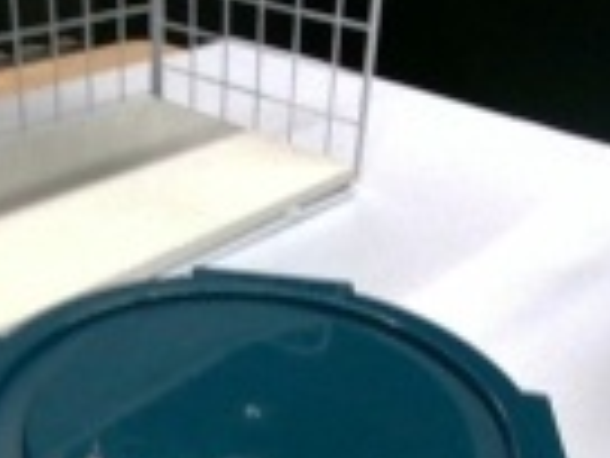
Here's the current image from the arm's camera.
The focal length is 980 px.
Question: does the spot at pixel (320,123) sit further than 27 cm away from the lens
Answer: yes

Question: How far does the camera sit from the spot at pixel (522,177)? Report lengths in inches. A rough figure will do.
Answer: 23 in

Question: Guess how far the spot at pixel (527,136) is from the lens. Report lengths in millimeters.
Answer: 644 mm

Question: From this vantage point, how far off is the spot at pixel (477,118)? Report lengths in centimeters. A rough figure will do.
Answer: 67 cm

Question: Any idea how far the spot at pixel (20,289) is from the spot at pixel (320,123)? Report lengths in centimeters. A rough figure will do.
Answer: 27 cm

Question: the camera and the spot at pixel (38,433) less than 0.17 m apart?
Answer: no

